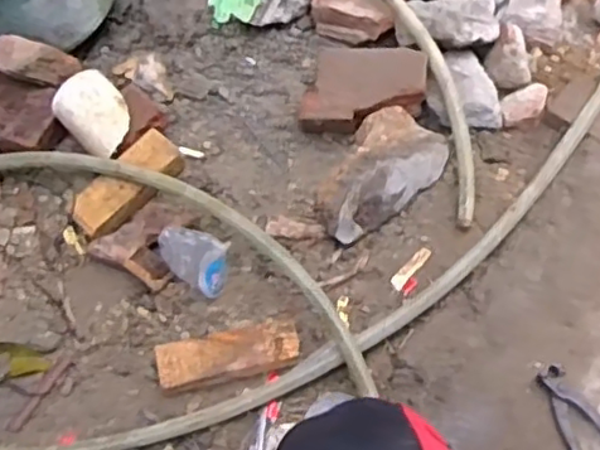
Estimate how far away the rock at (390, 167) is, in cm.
96.4
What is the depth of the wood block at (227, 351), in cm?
89.2
